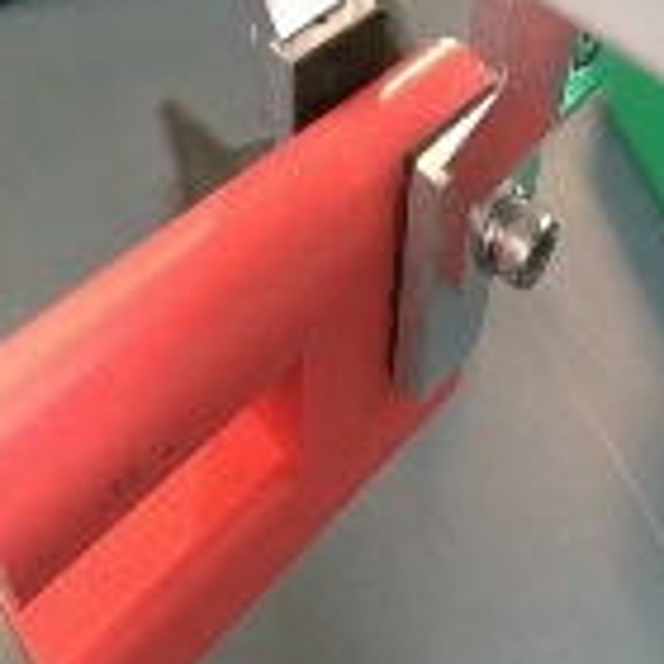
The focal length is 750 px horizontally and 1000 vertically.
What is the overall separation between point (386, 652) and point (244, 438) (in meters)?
0.12

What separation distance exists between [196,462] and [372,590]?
12.6 cm

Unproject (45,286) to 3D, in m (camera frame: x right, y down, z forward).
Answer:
(-0.132, -0.015, 0.344)

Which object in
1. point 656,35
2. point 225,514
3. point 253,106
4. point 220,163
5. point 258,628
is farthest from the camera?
point 253,106

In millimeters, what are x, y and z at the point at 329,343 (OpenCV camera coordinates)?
(0, 2, 137)

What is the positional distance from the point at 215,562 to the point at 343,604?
0.12m

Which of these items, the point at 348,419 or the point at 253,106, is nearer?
the point at 348,419

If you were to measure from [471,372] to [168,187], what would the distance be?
0.555 feet

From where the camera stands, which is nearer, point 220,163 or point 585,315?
point 585,315

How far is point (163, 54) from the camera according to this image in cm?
43.8

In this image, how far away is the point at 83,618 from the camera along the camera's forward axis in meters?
0.13

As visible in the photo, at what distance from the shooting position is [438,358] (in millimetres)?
156

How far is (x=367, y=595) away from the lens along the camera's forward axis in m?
0.26

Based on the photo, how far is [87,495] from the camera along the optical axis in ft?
0.33

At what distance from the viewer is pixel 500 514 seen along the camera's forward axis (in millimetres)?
271

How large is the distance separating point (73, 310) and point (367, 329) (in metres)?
0.06

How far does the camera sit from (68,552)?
102mm

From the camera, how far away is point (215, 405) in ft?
0.38

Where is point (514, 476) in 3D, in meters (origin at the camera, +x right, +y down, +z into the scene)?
(0.069, 0.042, 0.280)

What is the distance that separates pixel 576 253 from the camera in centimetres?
34.1

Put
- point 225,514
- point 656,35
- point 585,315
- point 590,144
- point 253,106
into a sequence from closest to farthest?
1. point 656,35
2. point 225,514
3. point 585,315
4. point 590,144
5. point 253,106

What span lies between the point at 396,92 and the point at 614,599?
172 millimetres

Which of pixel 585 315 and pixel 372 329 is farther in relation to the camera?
pixel 585 315
